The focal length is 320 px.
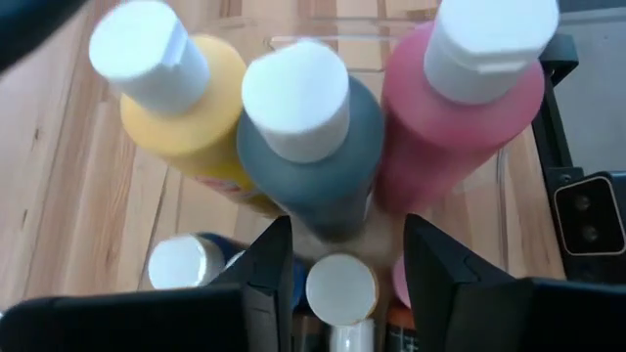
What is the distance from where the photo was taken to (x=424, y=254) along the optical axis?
84 mm

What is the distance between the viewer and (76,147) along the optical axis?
0.922 ft

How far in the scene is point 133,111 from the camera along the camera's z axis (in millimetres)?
110

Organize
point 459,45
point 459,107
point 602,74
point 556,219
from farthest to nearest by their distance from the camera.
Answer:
1. point 602,74
2. point 556,219
3. point 459,107
4. point 459,45

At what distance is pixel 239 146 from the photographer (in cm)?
10.7

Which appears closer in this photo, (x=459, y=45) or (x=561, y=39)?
(x=459, y=45)

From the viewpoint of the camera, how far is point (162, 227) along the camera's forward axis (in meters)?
0.25

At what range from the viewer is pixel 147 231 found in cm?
25.2

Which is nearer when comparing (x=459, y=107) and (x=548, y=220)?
(x=459, y=107)

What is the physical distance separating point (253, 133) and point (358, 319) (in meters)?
0.08

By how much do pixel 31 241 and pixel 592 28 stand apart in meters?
1.74

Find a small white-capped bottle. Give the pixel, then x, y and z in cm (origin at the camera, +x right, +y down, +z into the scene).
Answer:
(340, 288), at (1.0, 4.4, 12.7)

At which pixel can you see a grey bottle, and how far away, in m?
(313,156), 0.093 m

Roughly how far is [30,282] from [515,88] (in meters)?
0.34

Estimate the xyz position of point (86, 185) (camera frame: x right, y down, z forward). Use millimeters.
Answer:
(-196, 5, 269)

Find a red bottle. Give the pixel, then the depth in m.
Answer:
[461, 116], 0.100 m

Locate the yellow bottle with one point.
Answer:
(191, 98)

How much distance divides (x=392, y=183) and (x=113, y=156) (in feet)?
0.79

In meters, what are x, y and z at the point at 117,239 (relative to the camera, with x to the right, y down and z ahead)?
(-0.158, 0.048, 0.253)

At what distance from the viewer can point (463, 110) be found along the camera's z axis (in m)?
0.10

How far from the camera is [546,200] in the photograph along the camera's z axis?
0.727 feet
